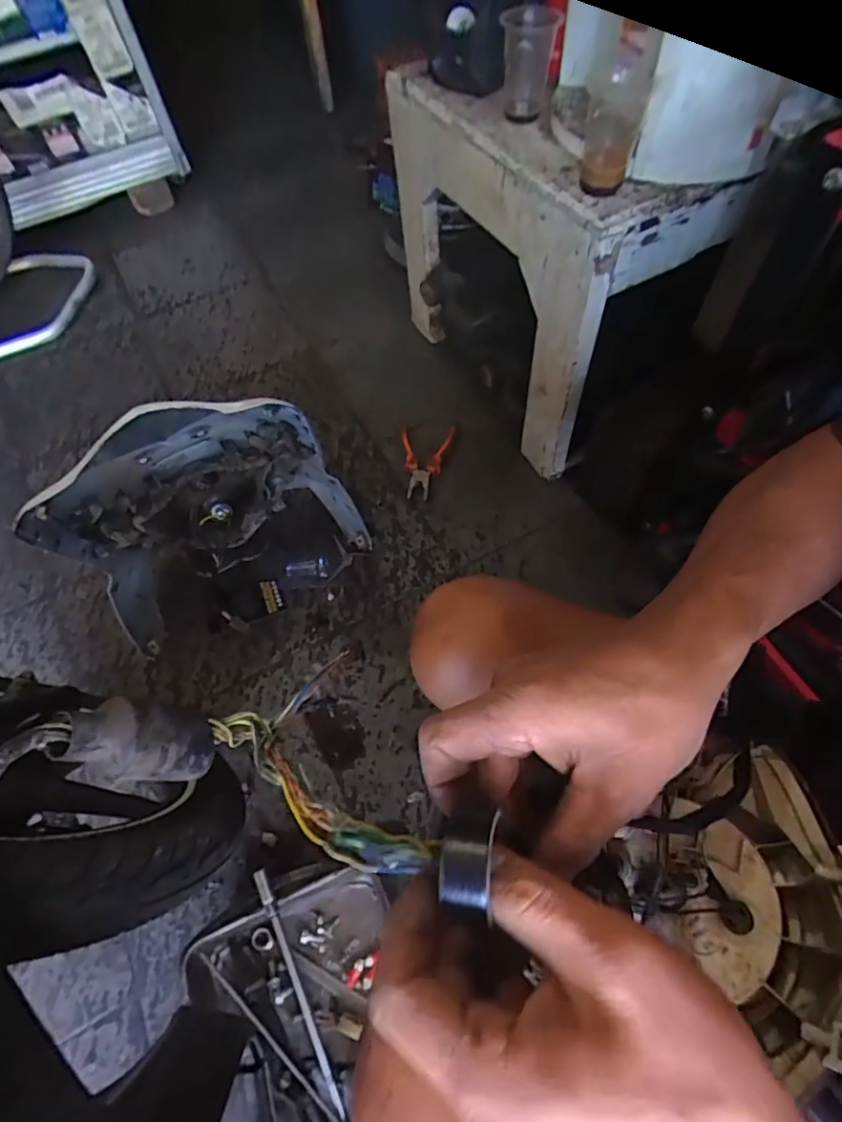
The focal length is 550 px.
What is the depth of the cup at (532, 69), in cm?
65.7
